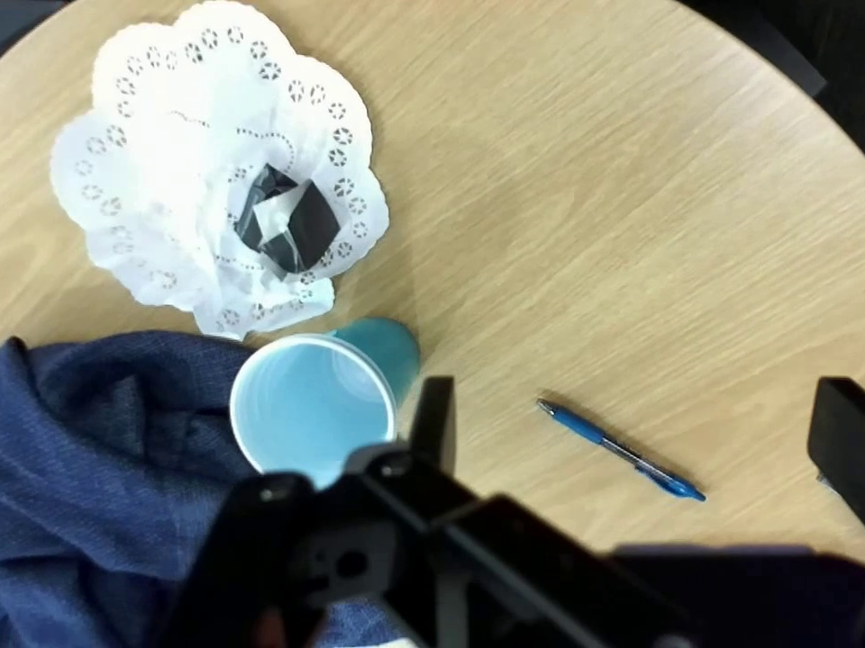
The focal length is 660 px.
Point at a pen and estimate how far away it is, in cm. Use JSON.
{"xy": [579, 426], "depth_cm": 47.7}
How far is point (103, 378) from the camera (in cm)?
50.2
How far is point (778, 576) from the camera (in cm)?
9.1
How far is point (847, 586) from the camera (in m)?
0.089
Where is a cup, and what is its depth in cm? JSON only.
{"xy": [323, 383], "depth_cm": 46.9}
